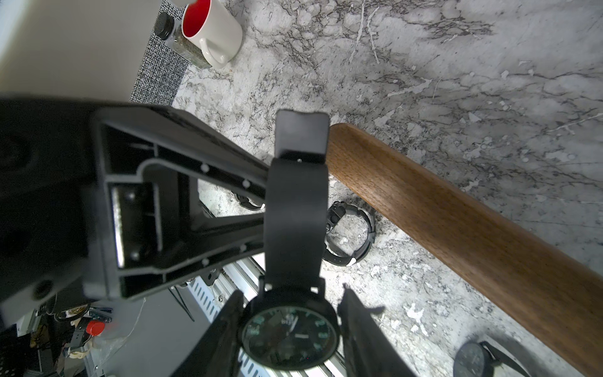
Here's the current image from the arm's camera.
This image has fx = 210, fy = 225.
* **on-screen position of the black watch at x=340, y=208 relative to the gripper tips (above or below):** Above
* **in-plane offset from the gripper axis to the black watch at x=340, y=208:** Right by 5 cm and down by 5 cm
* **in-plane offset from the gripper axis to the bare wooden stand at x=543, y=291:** Right by 16 cm and down by 3 cm
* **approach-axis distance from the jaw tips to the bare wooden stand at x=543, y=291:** 3 cm
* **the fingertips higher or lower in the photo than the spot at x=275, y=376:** Higher
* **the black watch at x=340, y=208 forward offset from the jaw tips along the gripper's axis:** 15 cm
